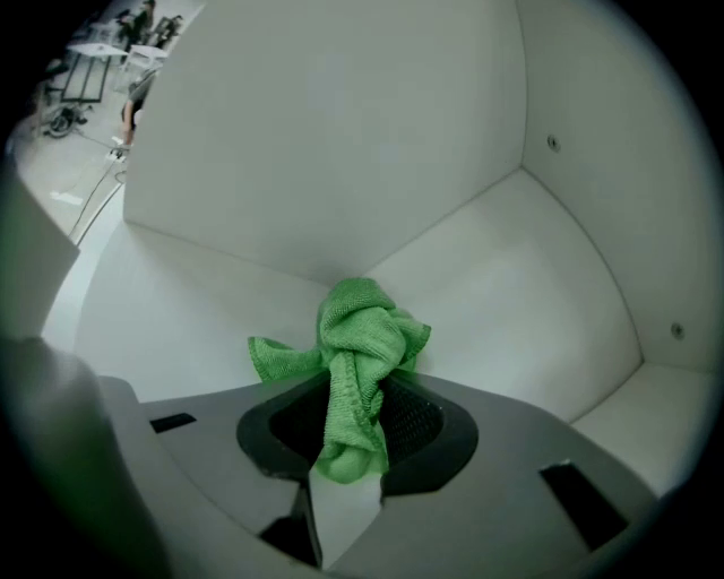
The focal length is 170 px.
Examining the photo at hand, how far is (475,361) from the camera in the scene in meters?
0.143

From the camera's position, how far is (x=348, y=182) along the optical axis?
0.113 metres

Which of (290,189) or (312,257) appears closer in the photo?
(290,189)

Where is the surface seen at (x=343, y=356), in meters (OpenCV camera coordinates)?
(-0.011, 0.041, 0.095)

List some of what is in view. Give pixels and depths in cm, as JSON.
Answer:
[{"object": "green cloth", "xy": [356, 340], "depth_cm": 9.3}]

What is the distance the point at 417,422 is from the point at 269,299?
13.9cm

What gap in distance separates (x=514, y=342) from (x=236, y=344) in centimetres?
23.1

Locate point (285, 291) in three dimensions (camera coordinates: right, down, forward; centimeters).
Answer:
(-7.4, 0.4, 15.8)

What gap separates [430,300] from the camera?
0.178 meters

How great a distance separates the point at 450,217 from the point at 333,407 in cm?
20.9

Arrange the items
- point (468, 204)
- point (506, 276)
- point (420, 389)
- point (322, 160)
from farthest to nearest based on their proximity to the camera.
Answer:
point (468, 204), point (506, 276), point (322, 160), point (420, 389)

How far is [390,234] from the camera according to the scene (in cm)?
17.7

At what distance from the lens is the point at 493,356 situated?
134 millimetres

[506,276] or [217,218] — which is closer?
[217,218]

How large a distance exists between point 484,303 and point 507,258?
5.2cm

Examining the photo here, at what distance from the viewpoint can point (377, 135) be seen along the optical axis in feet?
0.289

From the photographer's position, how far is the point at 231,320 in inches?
4.01

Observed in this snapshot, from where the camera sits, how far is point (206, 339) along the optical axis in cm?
8.2
